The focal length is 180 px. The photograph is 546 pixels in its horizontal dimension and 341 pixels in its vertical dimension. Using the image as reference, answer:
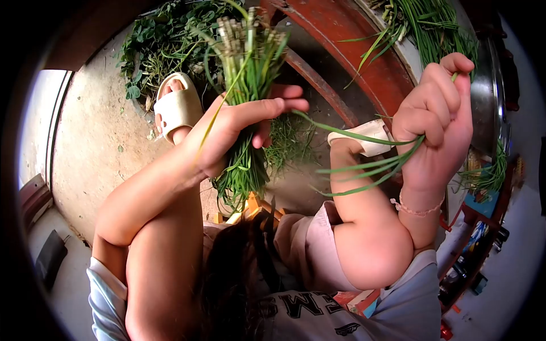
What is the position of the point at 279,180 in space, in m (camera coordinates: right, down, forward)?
(-0.033, 0.020, 0.776)

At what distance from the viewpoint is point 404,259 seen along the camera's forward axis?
18.7cm

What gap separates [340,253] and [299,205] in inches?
22.53

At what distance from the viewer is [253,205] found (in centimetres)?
57.5

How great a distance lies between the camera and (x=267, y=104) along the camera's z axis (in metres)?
0.14

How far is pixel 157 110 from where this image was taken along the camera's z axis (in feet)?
0.90

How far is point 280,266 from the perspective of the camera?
0.34 meters

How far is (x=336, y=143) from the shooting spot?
1.869ft

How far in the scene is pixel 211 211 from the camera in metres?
0.74

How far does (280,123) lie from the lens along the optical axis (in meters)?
0.69

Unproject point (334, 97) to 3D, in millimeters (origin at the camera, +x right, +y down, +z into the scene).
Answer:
(133, -217, 438)

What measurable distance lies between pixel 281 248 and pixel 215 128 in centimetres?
30.8

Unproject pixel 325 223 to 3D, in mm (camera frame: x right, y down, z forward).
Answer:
(73, 90, 320)

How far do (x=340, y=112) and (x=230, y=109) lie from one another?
1.337ft

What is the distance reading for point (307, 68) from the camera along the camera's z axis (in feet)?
1.28
